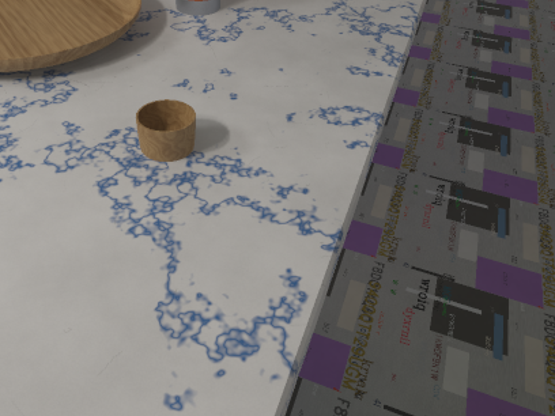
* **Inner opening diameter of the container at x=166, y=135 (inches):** 1.4
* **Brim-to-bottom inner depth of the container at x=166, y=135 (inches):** 0.8
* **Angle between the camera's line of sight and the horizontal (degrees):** 42
